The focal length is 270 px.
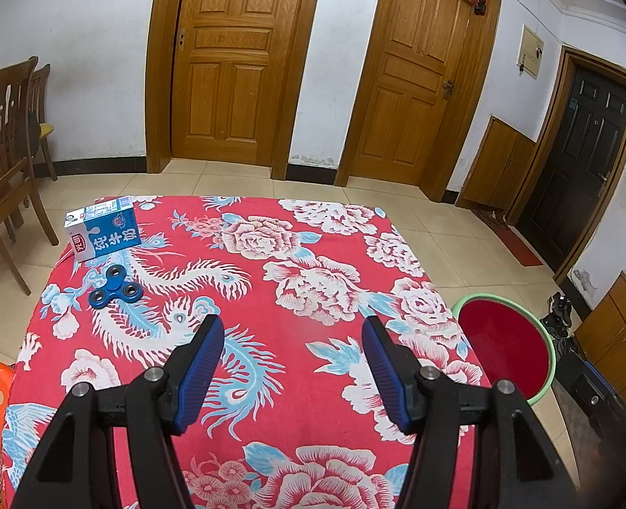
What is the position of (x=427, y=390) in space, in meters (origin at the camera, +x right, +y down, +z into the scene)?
(0.034, 0.040, 0.069)

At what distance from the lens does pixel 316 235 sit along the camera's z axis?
44.0 cm

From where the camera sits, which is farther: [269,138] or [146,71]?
[269,138]

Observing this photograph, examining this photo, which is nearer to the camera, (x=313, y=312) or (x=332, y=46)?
(x=313, y=312)

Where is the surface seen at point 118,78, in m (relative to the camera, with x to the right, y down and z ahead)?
(-1.202, -1.105, 1.117)

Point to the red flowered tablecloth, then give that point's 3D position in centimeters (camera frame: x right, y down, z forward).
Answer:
(300, 275), at (-1.7, 2.8, 36.2)

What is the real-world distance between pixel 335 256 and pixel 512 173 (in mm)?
2568

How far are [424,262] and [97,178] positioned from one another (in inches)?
87.48

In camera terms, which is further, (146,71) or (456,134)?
(456,134)

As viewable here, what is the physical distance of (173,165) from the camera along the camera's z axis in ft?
5.736

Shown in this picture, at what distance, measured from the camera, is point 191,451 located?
0.555 ft

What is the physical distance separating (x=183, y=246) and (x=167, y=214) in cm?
9.5

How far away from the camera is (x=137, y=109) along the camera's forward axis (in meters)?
1.297

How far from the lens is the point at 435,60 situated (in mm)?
1563

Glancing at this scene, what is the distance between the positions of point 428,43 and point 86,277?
2327mm

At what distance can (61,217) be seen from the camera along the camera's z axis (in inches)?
42.81

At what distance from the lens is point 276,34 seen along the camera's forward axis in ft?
4.338

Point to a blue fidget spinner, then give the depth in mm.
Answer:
(115,292), 260 mm

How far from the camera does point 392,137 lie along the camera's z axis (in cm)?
196.9
